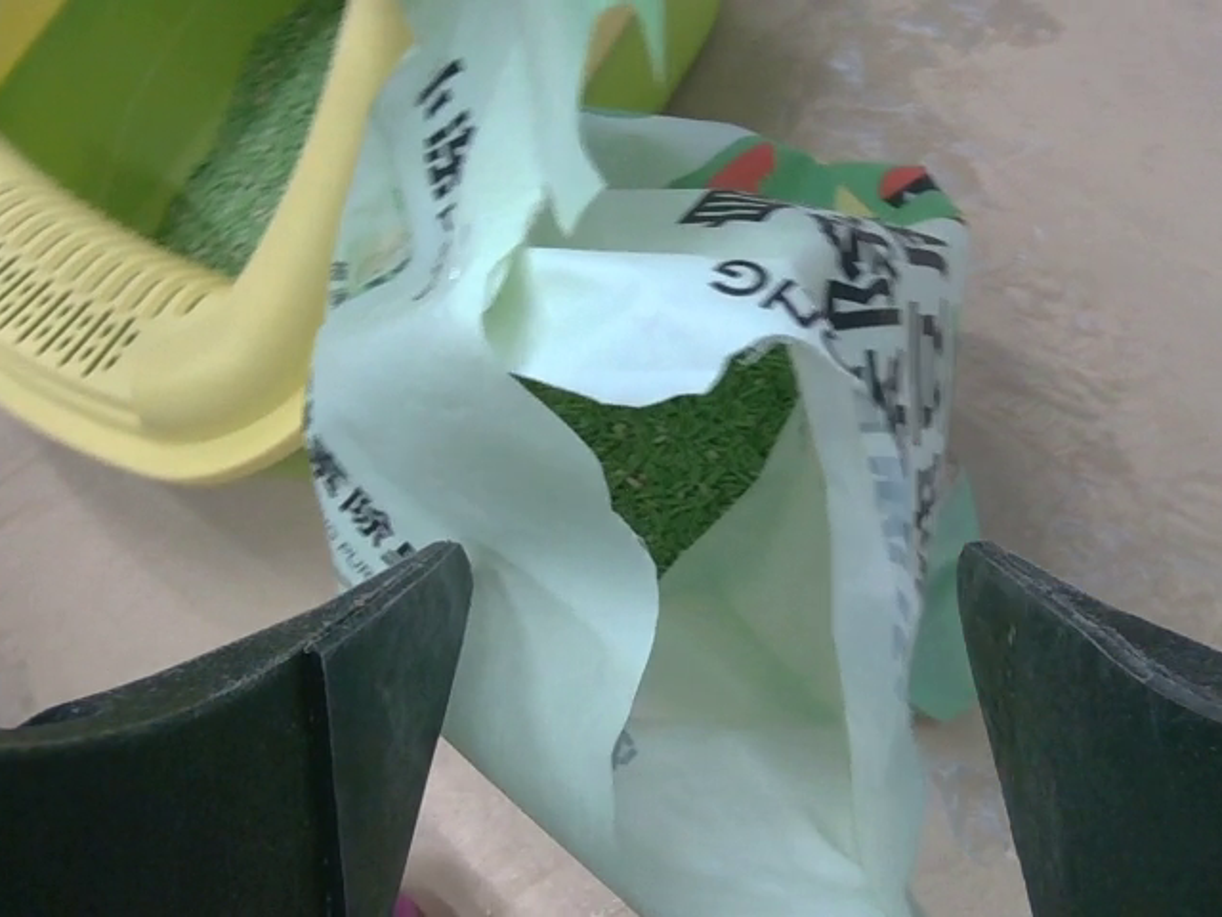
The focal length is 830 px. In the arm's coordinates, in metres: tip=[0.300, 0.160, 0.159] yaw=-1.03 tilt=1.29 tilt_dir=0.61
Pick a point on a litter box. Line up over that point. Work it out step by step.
Litter box: pixel (134, 348)
Where the gripper would land: (816, 675)
Error right in the picture: about -0.211 m
Error up in the picture: about 0.099 m
Picture right, in the arm's axes = (cos(yaw), sin(yaw)) = (cos(-1.03), sin(-1.03)) = (0.515, -0.857)
Picture up, in the arm's axes = (-sin(yaw), cos(yaw)) = (0.857, 0.515)
Move = error right * picture right + error up * picture up = -0.211 * (0.515, -0.857) + 0.099 * (0.857, 0.515) = (-0.024, 0.232) m
New position = tip + move = (0.300, 0.160) + (-0.024, 0.232) = (0.276, 0.392) m
Length of the move = sqrt((-0.024)^2 + 0.232^2) = 0.233 m
Lined up before the move (within 0.02 m)? 0.233 >= 0.02, so no
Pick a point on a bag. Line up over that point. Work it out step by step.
Bag: pixel (600, 256)
Where the gripper would land: (816, 675)
Error right in the picture: about -0.003 m
Error up in the picture: about 0.028 m
Picture right, in the arm's axes = (cos(yaw), sin(yaw)) = (cos(-1.03), sin(-1.03)) = (0.515, -0.857)
Picture up, in the arm's axes = (-sin(yaw), cos(yaw)) = (0.857, 0.515)
Move = error right * picture right + error up * picture up = -0.003 * (0.515, -0.857) + 0.028 * (0.857, 0.515) = (0.022, 0.017) m
New position = tip + move = (0.300, 0.160) + (0.022, 0.017) = (0.322, 0.177) m
Length of the move = sqrt(0.022^2 + 0.017^2) = 0.028 m
Lined up before the move (within 0.02 m)? 0.028 >= 0.02, so no
